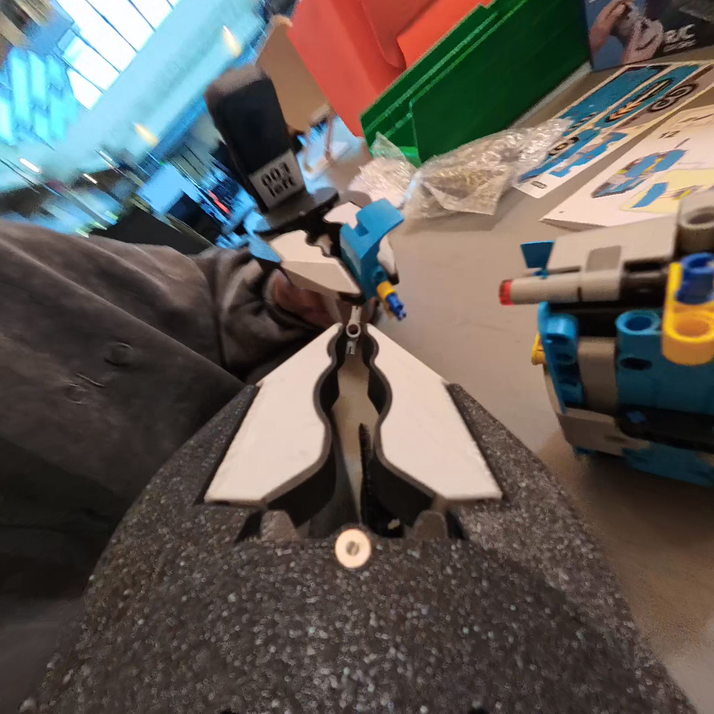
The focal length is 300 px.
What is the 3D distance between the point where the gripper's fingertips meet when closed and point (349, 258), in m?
0.035

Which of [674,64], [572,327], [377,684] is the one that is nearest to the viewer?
[377,684]

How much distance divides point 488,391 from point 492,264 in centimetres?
12.8

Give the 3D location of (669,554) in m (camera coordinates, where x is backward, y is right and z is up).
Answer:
(-0.114, 0.119, -0.075)

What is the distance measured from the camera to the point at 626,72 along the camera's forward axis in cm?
31.6

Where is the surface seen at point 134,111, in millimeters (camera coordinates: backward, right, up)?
(-4440, -3293, 3646)

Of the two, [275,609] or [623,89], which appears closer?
[275,609]

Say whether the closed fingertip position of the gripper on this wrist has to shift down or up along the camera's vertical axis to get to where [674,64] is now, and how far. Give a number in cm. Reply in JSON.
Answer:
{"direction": "up", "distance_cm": 25.8}

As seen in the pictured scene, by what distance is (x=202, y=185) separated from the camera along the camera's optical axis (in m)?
4.953

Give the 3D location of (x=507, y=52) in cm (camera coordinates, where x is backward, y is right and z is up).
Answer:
(-34.7, 17.4, 35.2)

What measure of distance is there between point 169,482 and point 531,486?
0.262ft

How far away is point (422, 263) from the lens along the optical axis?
0.328 metres

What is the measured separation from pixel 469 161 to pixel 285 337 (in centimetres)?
26.4

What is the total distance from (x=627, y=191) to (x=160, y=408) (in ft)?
1.434

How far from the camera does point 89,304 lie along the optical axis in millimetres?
272

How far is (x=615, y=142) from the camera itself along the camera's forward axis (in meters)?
0.265

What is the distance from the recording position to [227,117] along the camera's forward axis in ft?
0.639

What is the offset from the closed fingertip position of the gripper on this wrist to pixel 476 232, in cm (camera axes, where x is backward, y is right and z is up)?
(-15.1, 12.2, 11.1)

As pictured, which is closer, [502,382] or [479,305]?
[502,382]

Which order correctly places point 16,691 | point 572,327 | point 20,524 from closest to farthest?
point 572,327
point 16,691
point 20,524

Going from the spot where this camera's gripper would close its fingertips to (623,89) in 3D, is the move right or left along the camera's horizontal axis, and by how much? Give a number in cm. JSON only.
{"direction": "right", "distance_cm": 27.1}

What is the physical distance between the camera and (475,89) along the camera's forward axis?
358 mm

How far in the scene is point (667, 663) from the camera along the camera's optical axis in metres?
0.100

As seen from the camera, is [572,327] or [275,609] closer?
[275,609]

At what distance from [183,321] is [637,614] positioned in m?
0.415

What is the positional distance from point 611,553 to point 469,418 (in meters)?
0.105

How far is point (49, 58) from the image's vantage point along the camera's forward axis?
127.31 inches
